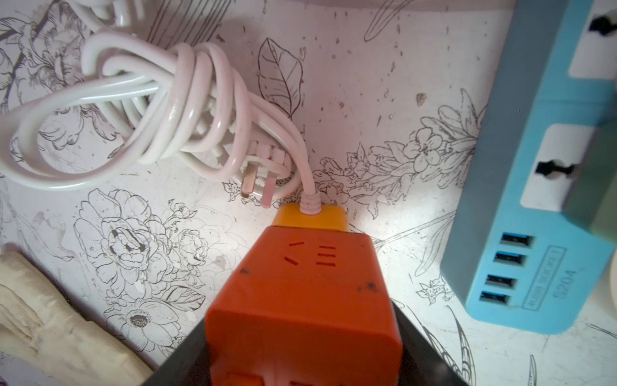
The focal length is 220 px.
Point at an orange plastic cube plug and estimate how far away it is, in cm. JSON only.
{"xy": [300, 301], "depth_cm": 7.0}
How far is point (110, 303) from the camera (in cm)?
22.6
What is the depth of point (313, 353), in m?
0.064
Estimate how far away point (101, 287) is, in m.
0.222
